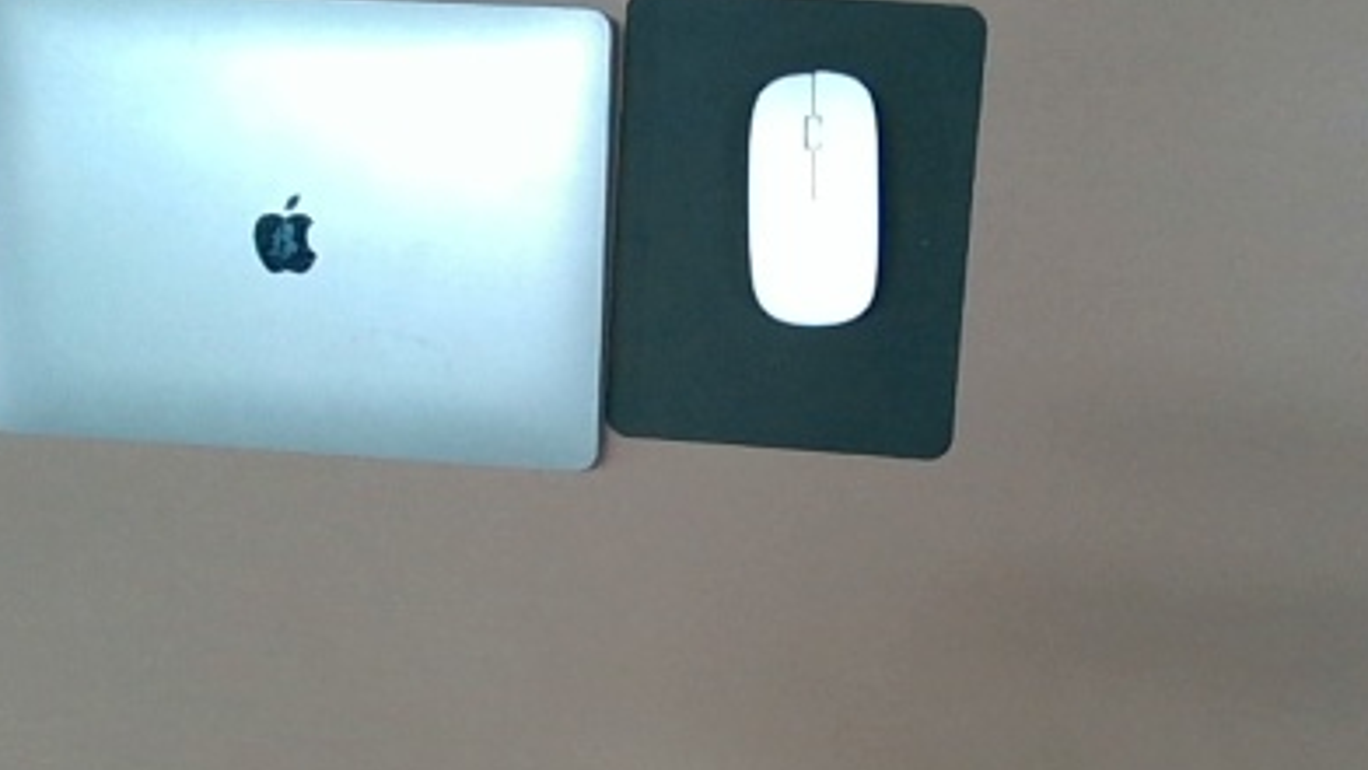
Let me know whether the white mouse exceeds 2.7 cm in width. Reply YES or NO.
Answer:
YES
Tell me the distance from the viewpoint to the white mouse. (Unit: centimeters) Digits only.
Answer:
60.9
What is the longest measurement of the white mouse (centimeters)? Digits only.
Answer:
11.5
